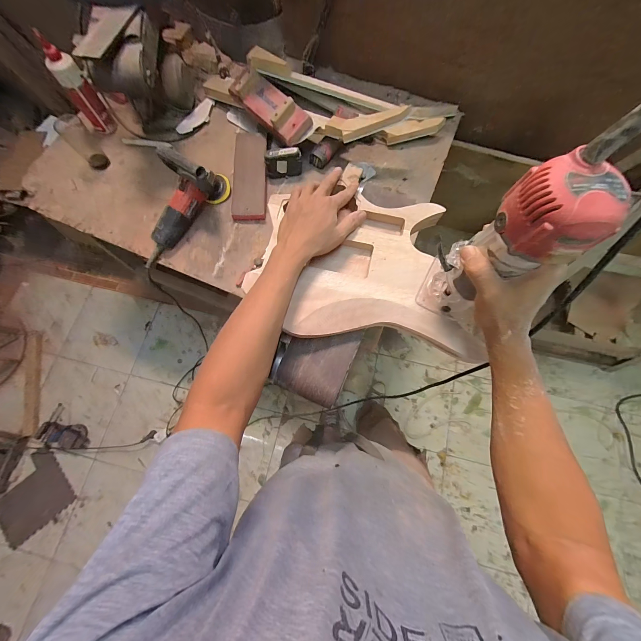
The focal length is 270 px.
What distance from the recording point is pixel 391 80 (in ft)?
3.123

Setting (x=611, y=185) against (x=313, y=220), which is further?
(x=313, y=220)

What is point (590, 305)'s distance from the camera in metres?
1.270

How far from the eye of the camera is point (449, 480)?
1.240m

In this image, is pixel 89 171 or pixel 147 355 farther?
pixel 147 355

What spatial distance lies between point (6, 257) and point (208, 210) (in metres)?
1.554

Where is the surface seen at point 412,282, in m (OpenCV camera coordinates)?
(0.141, -0.058, 0.413)

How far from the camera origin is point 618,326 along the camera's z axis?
4.183 ft

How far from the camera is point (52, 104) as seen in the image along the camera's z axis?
139.3 cm

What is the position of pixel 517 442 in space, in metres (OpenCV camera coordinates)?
(0.220, 0.136, 0.301)

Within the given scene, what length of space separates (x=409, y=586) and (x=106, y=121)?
1.274 meters

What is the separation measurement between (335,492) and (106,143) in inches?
44.72

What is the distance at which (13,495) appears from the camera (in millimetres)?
1152

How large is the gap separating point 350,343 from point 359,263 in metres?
0.132

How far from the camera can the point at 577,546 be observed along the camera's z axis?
26.2 cm

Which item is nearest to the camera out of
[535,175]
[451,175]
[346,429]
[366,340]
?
[535,175]

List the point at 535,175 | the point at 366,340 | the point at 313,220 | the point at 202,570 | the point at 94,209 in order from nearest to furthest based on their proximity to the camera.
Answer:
the point at 202,570, the point at 535,175, the point at 313,220, the point at 366,340, the point at 94,209

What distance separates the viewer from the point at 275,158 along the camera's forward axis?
2.552ft

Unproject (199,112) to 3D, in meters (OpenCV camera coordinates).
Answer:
(-0.391, -0.669, 0.869)

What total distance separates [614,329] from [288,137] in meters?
1.678

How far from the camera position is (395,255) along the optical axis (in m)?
0.423

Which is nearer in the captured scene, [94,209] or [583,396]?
[94,209]

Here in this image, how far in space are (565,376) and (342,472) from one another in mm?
1558
